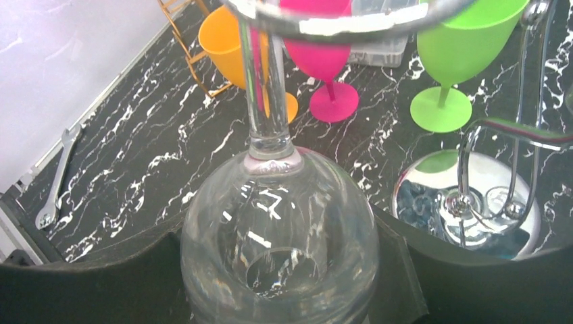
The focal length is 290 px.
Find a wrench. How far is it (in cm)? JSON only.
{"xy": [48, 214], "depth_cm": 51.6}
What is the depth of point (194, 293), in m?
0.09
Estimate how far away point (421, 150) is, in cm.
37.6
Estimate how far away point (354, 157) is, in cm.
39.8
